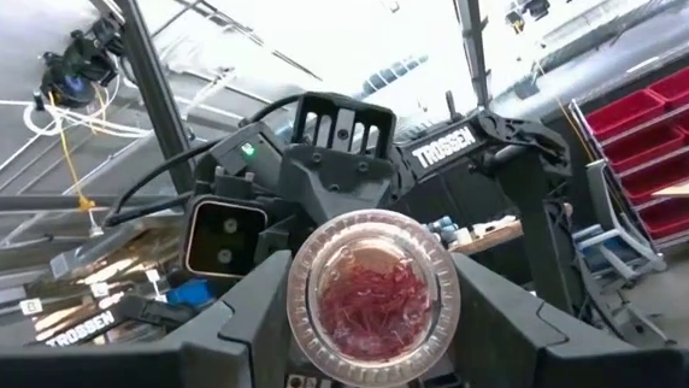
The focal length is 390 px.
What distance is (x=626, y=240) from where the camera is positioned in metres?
2.568

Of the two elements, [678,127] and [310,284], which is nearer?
[310,284]

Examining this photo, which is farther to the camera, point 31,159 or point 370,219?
point 31,159

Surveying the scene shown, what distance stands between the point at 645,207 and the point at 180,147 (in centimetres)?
416.7

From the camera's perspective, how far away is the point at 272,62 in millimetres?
3686

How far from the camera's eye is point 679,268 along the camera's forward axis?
313.8 centimetres

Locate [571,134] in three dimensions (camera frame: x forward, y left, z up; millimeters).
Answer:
(4017, -2323, 609)

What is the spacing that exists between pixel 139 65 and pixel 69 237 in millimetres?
5425

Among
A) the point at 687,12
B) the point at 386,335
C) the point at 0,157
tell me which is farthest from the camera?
the point at 687,12

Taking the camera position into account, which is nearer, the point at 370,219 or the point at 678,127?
the point at 370,219

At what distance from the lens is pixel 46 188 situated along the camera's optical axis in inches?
154.98

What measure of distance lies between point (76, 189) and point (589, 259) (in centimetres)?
472.0

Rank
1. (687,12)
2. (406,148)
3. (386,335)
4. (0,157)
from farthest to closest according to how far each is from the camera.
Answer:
(687,12)
(0,157)
(406,148)
(386,335)

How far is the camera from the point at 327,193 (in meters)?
0.193

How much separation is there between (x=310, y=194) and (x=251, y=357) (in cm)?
13.6

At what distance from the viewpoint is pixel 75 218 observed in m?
4.572

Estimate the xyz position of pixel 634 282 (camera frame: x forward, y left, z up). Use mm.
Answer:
(3219, -2390, -733)

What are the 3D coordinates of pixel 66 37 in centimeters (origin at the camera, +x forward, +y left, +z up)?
(267.9, 196.4, 110.3)

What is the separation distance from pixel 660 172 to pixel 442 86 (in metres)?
2.258

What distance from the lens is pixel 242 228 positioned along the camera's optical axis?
0.758 feet

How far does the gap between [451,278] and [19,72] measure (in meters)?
3.676

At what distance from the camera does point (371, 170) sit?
0.690 feet

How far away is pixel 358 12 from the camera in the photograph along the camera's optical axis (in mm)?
3411
